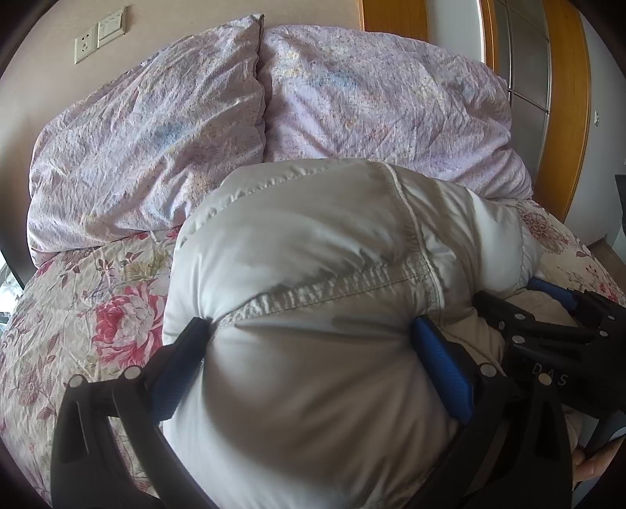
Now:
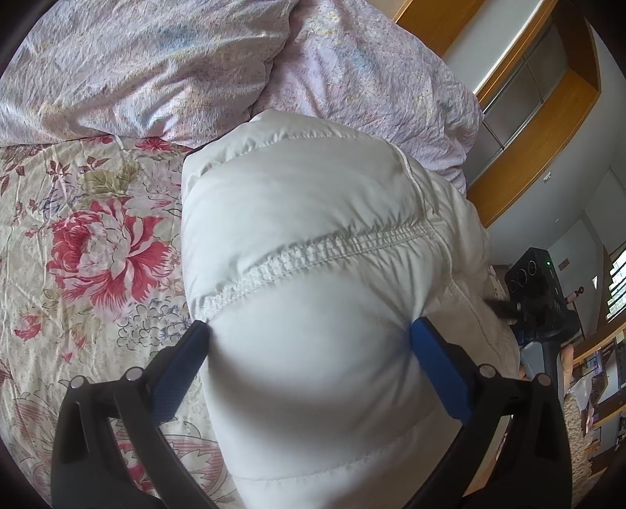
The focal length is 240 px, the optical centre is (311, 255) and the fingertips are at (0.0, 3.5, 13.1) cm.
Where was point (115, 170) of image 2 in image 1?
[147, 260]
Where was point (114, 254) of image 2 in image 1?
[140, 328]
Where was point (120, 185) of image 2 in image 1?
[151, 271]
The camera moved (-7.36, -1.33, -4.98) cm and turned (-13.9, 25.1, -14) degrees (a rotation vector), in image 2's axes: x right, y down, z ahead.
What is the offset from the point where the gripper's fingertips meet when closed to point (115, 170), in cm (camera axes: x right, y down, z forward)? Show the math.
Same point in image 1: (147, 260)
Lens distortion: noticeable, but triangulation still works here
Without the rotation = (147, 260) rotated by (13.9, -25.1, 14) degrees = (-101, 95)
Parallax in x = -101 − 115 = -216 px
Pixels from centre = -101 − 311 = -412 px
Depth = (focal length × move right − pixels from centre × move ahead) ÷ parallax = (240 × (-7.36) − (-412) × (-4.98)) ÷ (-216) = (-1766.4 − 2051.76) ÷ (-216) = -3818.16 ÷ (-216) = 17.7 cm
Right of the camera ≈ -20.6 cm
Down from the camera ≈ -8.9 cm
From the fingertips = (right, down, depth) − fingertips = (-20.6, -8.9, 17.7) − (0.0, 3.5, 13.1) = (-20.6, -12.4, 4.6) cm
Is that point where the fingertips would close? no
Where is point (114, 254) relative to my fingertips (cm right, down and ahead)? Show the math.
Same point in image 1: (140, 328)
Lens distortion: too large to triangulate
Depth by eye ≈ 14.7 cm
Right of the camera ≈ -16.1 cm
Down from the camera ≈ -0.1 cm
From the fingertips = (right, down, depth) − fingertips = (-16.1, -0.1, 14.7) − (0.0, 3.5, 13.1) = (-16.1, -3.6, 1.6) cm
Is that point where the fingertips would close? no
